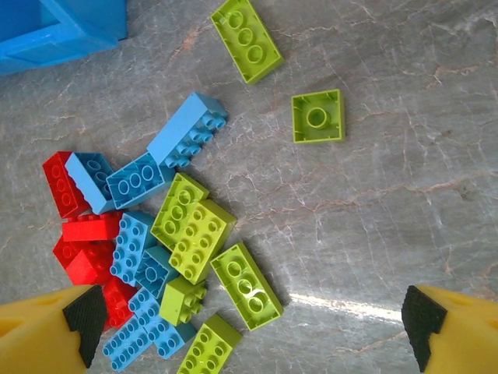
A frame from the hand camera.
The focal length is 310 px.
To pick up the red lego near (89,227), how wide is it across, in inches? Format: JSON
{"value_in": 1.0}
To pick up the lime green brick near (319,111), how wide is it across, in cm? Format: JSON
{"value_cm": 3.3}
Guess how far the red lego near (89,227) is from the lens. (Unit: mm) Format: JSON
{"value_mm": 286}
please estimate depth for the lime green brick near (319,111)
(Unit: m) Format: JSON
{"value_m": 0.205}
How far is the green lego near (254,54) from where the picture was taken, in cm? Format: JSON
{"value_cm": 22.9}
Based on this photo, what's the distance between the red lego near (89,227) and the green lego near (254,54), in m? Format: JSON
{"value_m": 0.217}
